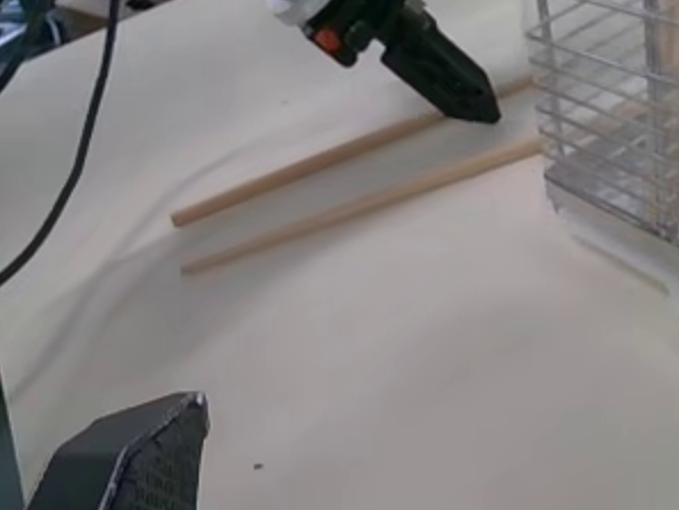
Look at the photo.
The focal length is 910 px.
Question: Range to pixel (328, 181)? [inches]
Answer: Roughly 18.5 inches

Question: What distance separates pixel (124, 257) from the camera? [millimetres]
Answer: Roughly 461 millimetres

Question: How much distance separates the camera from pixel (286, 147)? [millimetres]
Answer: Roughly 509 millimetres

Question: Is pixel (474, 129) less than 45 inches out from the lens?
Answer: Yep

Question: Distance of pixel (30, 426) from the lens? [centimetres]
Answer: Roughly 37.2 centimetres

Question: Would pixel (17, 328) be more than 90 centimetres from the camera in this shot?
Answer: Nope

